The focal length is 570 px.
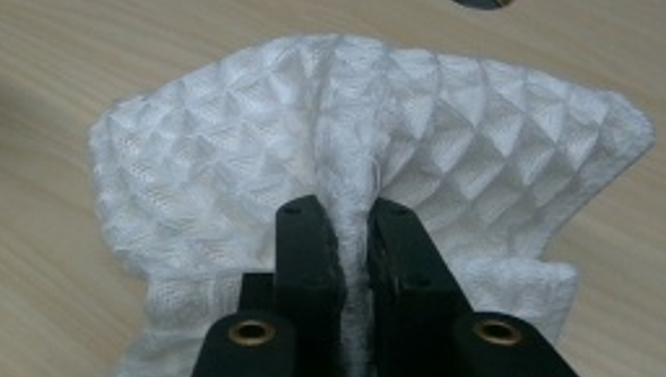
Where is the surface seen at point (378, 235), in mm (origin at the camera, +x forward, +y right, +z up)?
(88, 7, -7)

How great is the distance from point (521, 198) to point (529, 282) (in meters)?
0.02

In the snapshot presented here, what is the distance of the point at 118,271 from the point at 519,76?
16.1 centimetres

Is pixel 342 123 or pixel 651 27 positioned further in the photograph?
pixel 651 27

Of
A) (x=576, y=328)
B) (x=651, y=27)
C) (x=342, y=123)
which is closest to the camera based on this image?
(x=342, y=123)

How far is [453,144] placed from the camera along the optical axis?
12.8cm

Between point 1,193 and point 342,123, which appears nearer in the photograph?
point 342,123

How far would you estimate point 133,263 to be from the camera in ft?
0.43

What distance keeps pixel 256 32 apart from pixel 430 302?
268 millimetres

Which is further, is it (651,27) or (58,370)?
(651,27)

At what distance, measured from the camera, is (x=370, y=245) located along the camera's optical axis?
92 millimetres

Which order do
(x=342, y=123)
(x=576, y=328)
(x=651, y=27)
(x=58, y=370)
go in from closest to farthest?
(x=342, y=123) → (x=58, y=370) → (x=576, y=328) → (x=651, y=27)

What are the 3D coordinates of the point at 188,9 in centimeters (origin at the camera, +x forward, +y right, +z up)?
(32.2, -8.3, 10.3)

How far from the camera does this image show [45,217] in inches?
8.96

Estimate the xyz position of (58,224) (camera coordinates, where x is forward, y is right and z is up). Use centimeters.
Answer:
(22.6, -11.4, -1.5)

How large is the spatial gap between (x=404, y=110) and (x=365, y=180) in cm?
3.3

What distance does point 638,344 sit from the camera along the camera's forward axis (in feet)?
0.74

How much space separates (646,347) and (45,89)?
0.29m

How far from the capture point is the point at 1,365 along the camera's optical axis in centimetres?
18.9

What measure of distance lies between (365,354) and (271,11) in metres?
0.28

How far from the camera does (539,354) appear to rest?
0.215 ft

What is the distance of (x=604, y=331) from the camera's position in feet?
0.74

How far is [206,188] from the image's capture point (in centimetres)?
13.9
